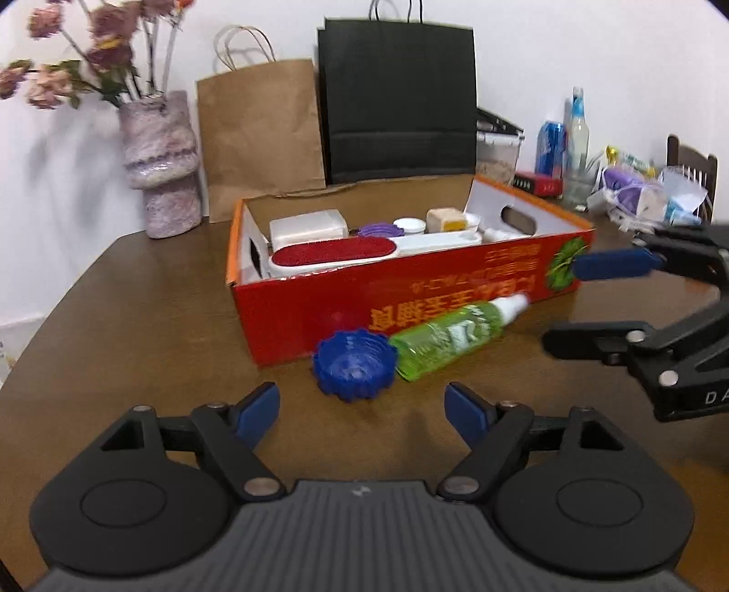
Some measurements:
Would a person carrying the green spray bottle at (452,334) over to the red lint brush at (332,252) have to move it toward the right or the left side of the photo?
left
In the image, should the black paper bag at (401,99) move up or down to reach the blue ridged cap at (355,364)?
down
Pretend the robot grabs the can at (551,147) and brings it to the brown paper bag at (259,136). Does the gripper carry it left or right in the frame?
left
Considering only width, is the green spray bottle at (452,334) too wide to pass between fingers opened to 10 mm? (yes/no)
yes
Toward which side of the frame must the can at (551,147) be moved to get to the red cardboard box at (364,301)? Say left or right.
left
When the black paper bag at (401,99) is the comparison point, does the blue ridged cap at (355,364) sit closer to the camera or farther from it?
closer
